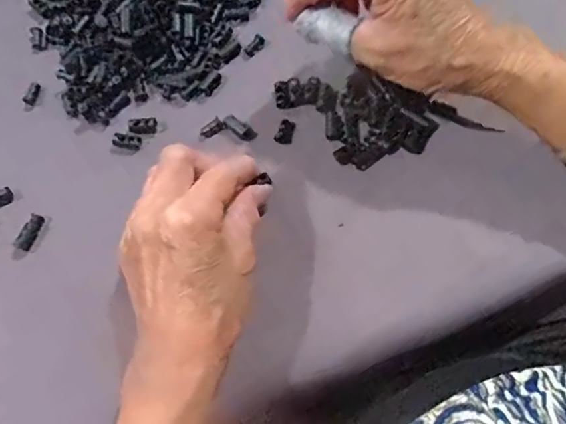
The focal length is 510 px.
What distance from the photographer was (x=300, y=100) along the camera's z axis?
353mm

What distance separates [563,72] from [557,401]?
0.179m

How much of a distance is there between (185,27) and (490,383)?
311mm

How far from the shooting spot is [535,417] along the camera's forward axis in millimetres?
271

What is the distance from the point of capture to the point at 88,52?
0.372 metres

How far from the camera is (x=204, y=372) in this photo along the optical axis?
0.257 metres

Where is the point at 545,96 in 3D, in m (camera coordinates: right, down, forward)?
(0.142, -0.063, 0.272)

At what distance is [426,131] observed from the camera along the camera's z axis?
344 mm

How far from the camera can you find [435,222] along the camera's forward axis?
326 millimetres

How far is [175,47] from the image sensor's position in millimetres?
373

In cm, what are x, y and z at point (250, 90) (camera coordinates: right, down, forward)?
(-2.3, -8.8, 37.1)

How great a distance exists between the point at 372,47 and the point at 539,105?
3.84 inches

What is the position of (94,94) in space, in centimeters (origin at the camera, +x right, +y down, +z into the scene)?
(-13.1, -8.2, 36.7)

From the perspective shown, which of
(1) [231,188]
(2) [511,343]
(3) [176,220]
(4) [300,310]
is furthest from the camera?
(2) [511,343]

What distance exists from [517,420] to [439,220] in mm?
123

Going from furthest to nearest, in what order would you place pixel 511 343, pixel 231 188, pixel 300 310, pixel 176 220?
pixel 511 343
pixel 300 310
pixel 231 188
pixel 176 220

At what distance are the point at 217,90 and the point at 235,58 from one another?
0.092 feet

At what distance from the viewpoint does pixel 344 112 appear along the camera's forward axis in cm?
34.7

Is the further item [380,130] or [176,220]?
[380,130]

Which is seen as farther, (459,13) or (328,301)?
(328,301)

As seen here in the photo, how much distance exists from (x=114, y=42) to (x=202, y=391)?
250 mm

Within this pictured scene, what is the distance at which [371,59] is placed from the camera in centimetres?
28.7

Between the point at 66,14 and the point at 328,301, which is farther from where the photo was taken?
the point at 66,14
